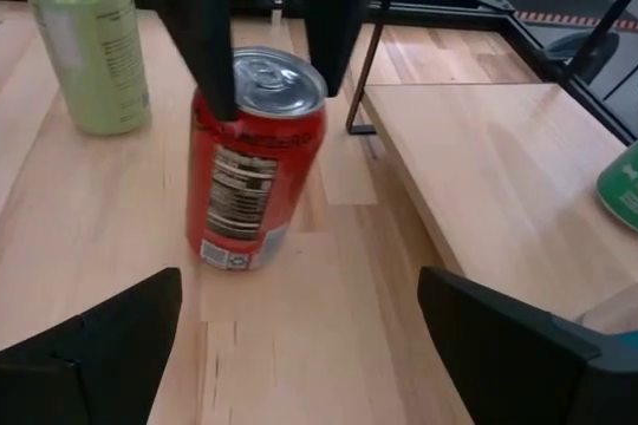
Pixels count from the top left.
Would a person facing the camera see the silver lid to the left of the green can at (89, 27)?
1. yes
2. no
1
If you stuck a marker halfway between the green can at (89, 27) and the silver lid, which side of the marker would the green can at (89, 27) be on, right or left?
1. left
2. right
1
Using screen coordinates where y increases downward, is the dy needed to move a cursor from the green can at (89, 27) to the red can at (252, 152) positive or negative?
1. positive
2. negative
1
